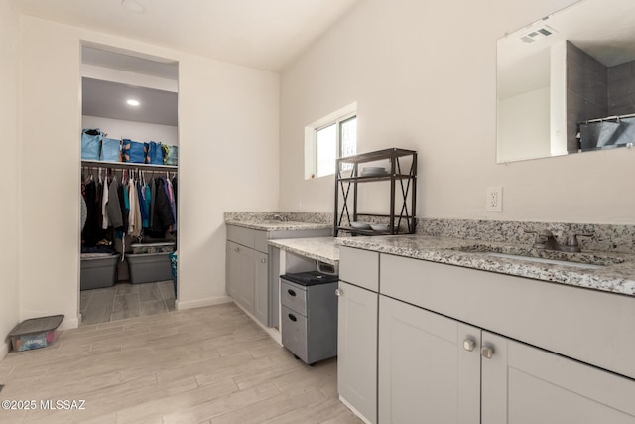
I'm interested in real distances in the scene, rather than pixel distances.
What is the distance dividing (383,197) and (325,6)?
62.7 inches

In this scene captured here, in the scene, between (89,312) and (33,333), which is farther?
(89,312)

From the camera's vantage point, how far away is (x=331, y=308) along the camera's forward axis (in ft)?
6.60

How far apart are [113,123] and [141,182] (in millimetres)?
1189

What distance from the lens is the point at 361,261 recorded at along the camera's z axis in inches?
56.6

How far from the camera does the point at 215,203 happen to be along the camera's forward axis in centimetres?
337

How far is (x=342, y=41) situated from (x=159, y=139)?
3.84 m

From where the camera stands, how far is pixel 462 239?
1588 mm

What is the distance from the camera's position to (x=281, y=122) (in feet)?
12.1

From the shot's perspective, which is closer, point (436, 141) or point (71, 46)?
point (436, 141)

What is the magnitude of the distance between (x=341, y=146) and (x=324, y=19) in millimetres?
1065

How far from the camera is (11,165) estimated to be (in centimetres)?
237

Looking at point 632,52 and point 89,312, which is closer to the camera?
point 632,52

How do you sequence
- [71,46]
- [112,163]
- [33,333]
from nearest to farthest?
[33,333] → [71,46] → [112,163]

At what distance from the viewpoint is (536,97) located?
134cm

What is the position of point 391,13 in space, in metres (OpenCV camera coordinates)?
(0.50, -1.35, 2.09)

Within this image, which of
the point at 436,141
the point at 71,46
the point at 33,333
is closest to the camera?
the point at 436,141

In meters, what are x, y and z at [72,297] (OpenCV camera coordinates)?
(-2.17, 0.76, 2.72)

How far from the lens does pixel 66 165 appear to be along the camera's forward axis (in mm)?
2717

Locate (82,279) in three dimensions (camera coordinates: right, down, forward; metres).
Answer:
(-2.91, 0.84, 3.81)

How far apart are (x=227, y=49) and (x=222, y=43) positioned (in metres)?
0.12

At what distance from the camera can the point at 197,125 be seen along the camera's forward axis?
3271 mm

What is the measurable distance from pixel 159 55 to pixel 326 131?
6.06 feet
